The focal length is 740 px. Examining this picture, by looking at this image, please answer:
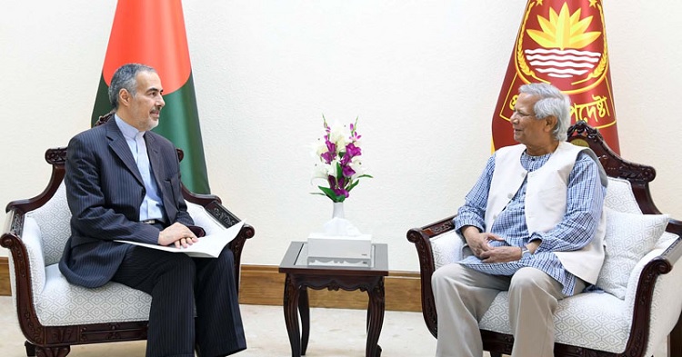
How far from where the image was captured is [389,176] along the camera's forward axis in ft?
14.5

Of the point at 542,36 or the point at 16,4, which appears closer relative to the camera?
the point at 542,36

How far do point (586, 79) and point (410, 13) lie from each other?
3.77ft

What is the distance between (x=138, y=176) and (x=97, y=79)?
1572 millimetres

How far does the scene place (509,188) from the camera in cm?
330

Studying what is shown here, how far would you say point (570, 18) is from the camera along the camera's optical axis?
12.1ft

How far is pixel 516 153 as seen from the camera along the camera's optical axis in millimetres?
3383

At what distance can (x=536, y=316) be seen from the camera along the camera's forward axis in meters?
2.83

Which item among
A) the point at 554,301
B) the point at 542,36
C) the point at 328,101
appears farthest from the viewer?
the point at 328,101

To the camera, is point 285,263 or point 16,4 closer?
point 285,263

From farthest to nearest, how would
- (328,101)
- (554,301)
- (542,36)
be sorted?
1. (328,101)
2. (542,36)
3. (554,301)

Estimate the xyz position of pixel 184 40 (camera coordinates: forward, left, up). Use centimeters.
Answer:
(411, 87, 77)

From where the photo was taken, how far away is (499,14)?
14.1ft

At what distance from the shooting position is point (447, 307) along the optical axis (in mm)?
3031

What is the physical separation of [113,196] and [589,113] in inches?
90.8

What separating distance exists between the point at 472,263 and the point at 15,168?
3.03 metres

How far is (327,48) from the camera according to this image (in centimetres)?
440

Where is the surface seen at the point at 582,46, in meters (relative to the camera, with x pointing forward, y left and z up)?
(3.68, -1.20, 0.65)

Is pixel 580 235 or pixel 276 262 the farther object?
pixel 276 262

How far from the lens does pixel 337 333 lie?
13.2ft

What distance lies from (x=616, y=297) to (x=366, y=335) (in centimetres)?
146

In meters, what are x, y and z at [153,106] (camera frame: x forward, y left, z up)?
(3.28, 0.83, 0.32)

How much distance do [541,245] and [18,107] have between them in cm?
330
